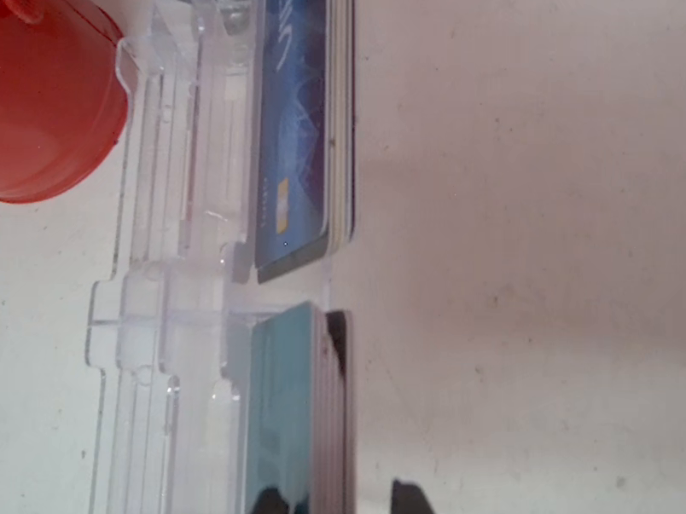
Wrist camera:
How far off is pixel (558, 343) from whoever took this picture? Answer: It's about 19.7 cm away.
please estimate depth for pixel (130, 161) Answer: Estimated at 23.5 cm.
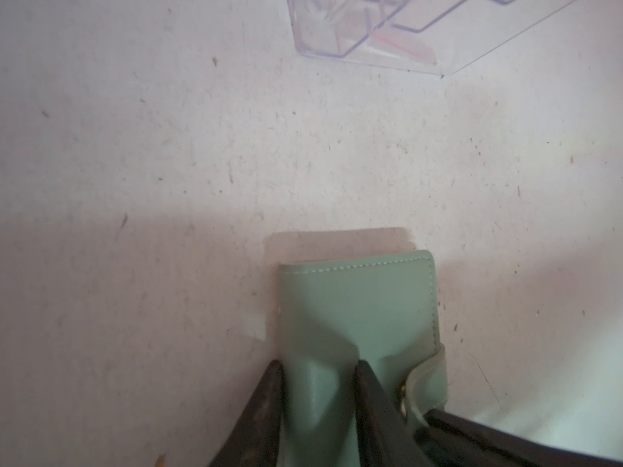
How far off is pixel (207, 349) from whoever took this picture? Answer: It's about 8.8 cm away.
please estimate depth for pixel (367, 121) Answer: Estimated at 12.0 cm.
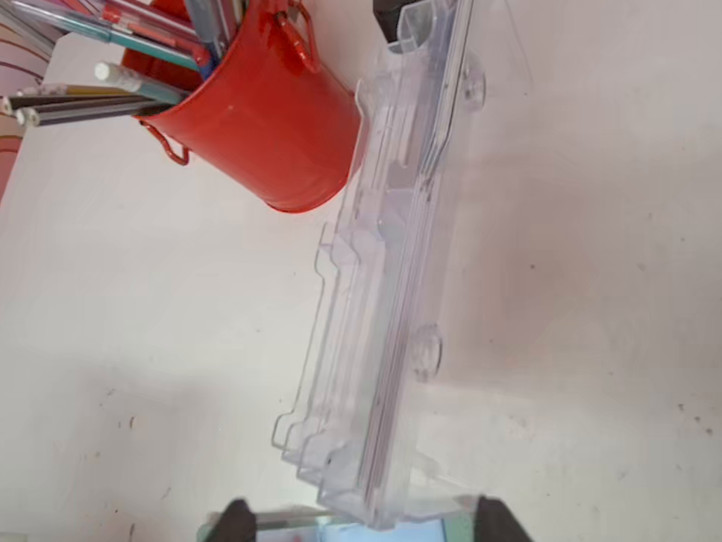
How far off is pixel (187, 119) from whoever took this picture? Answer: It's about 23.7 cm away.
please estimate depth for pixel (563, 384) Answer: Estimated at 22.2 cm.
